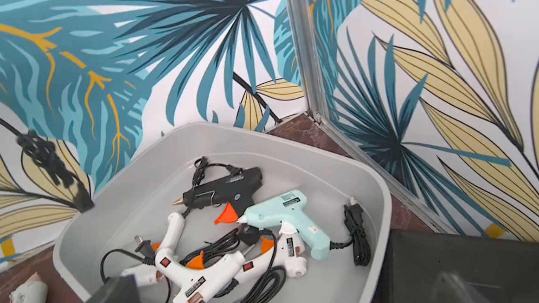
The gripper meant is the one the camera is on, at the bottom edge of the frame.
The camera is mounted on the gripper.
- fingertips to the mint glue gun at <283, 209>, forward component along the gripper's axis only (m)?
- 0.310 m
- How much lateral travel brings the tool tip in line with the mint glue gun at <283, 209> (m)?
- left by 0.003 m
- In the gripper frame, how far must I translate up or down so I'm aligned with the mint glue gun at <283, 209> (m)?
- down by 0.253 m
